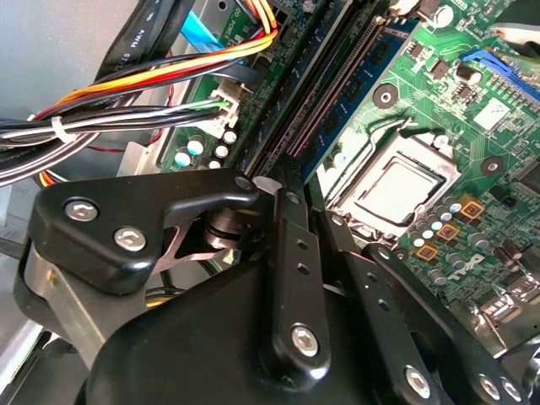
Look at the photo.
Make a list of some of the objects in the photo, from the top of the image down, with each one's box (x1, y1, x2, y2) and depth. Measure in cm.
1. green computer motherboard: [221, 0, 540, 303], 16.8 cm
2. yellow red cable bundle: [58, 0, 278, 104], 10.8 cm
3. black sleeved cable: [96, 0, 194, 80], 9.7 cm
4. blue flat cable: [181, 11, 224, 53], 11.0 cm
5. blue RAM stick: [296, 19, 420, 182], 12.8 cm
6. blue flat cable: [460, 50, 540, 103], 13.7 cm
7. white cable connector: [195, 79, 242, 139], 14.2 cm
8. black sleeved cable: [0, 105, 166, 132], 10.8 cm
9. black sleeved cable: [0, 107, 219, 146], 12.2 cm
10. white cable connector: [51, 116, 77, 143], 10.8 cm
11. yellow red cable bundle: [39, 171, 56, 187], 15.3 cm
12. black sleeved cable: [146, 270, 176, 294], 23.9 cm

